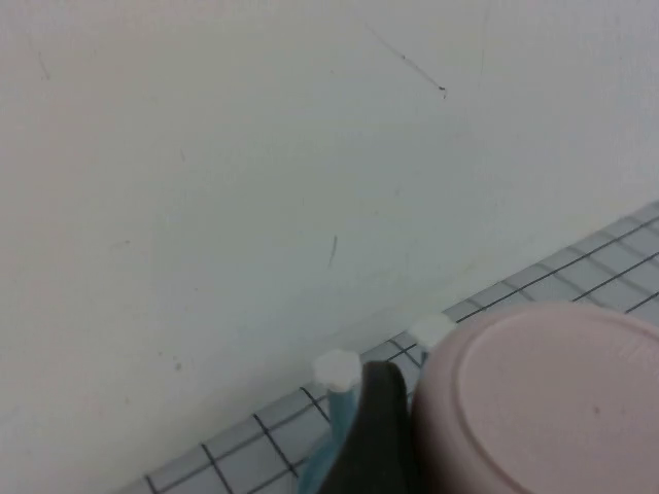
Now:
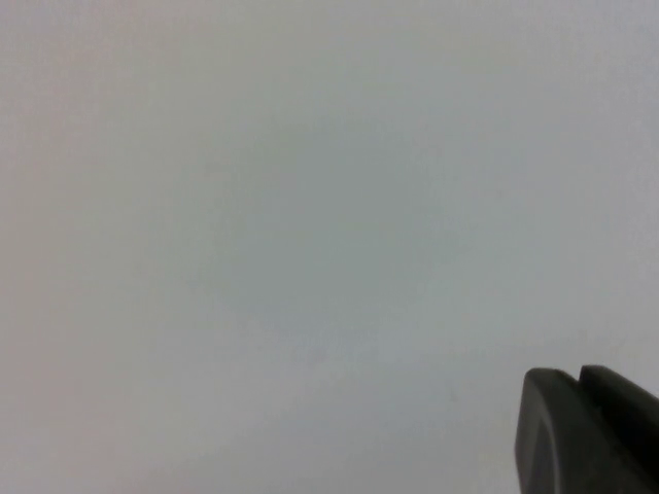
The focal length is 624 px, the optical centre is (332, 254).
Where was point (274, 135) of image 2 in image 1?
out of view
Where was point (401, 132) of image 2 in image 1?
out of view
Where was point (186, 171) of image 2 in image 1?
out of view
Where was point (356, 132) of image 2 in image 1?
out of view
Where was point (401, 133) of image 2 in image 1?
out of view
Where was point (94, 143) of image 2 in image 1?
out of view
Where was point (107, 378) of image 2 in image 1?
out of view
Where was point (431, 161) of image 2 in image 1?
out of view
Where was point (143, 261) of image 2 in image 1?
out of view
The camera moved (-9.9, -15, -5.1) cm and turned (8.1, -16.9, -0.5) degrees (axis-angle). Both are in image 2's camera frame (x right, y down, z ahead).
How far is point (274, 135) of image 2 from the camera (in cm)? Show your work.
Match in image 1: out of view, so can't triangulate
Estimated depth: about 37.7 cm
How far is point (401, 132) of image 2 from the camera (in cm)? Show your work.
Match in image 1: out of view, so can't triangulate
Estimated depth: about 37.8 cm
